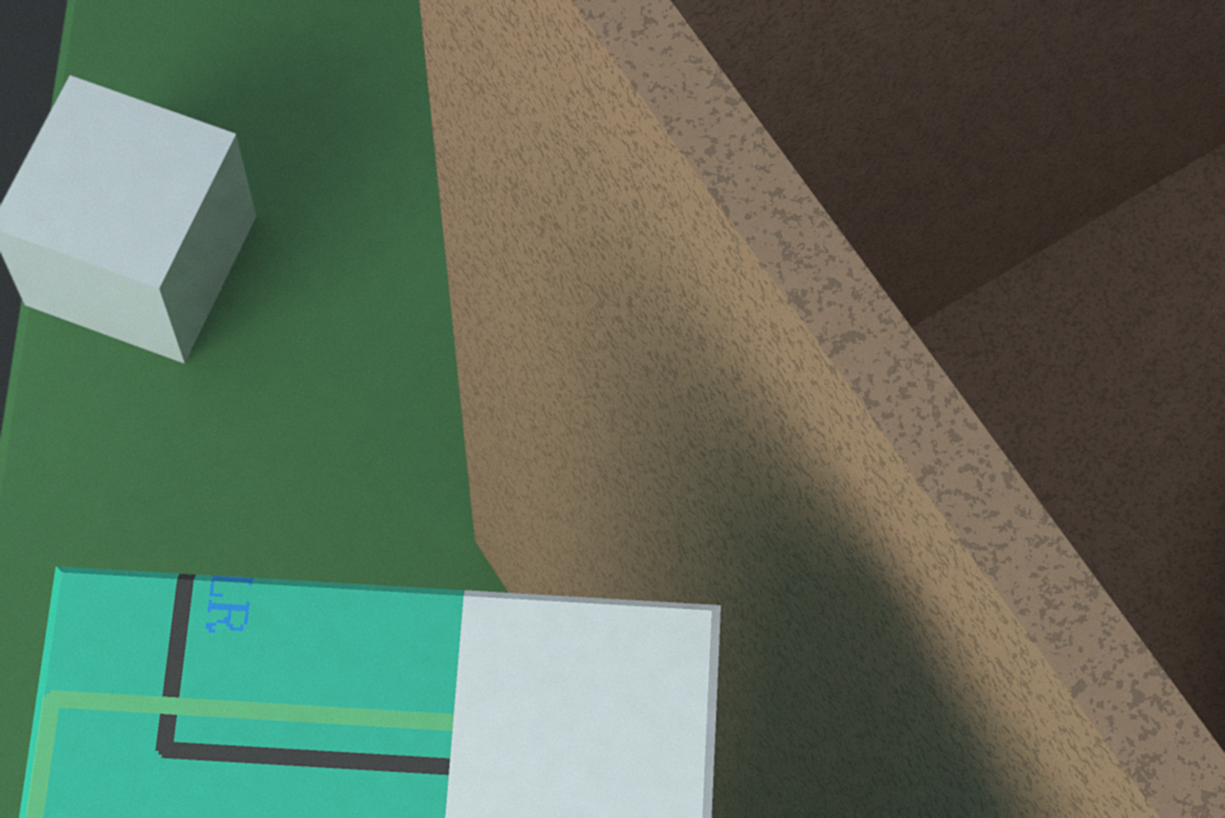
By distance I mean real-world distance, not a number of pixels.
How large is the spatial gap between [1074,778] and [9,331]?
1.24 metres

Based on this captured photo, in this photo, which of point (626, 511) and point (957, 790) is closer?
point (957, 790)

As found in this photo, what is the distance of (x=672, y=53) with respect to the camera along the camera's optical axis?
0.780ft

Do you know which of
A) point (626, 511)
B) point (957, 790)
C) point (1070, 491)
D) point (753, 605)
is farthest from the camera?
point (1070, 491)

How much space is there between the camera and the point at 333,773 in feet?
0.74

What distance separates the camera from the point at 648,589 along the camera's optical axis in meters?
0.34

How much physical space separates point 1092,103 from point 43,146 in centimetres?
17.4

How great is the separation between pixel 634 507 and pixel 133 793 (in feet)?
0.37

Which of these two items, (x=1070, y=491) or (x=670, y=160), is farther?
(x=1070, y=491)

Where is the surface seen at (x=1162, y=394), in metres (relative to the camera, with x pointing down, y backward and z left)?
(-0.003, -0.462, -0.096)

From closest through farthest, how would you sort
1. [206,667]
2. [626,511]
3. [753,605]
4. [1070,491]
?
[206,667] → [753,605] → [626,511] → [1070,491]

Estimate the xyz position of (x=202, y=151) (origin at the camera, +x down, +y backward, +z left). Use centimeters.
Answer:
(-4.3, -44.6, 6.9)

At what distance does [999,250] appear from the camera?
458 millimetres

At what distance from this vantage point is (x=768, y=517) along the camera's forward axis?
0.891ft

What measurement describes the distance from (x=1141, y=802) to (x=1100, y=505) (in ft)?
0.80

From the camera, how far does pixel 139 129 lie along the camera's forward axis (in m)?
0.45

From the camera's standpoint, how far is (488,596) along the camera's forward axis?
231 millimetres

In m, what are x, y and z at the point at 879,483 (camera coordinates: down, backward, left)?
(0.007, -0.232, -0.023)

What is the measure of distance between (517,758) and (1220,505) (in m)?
0.26

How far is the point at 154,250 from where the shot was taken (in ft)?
1.44

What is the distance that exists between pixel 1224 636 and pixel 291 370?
167 mm

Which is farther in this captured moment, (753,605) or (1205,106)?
(1205,106)

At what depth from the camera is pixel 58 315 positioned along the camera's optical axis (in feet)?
1.53
